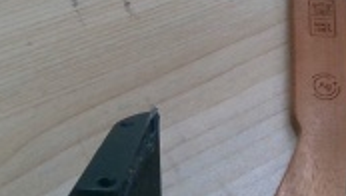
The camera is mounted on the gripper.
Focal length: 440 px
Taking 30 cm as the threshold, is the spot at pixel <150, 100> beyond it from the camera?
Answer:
no
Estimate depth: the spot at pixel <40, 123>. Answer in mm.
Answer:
Somewhere near 173 mm.
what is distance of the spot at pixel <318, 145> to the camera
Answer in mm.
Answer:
150 mm or so.
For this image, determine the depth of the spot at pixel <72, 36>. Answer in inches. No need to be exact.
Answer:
Roughly 8 in.
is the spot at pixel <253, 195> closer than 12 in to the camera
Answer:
yes
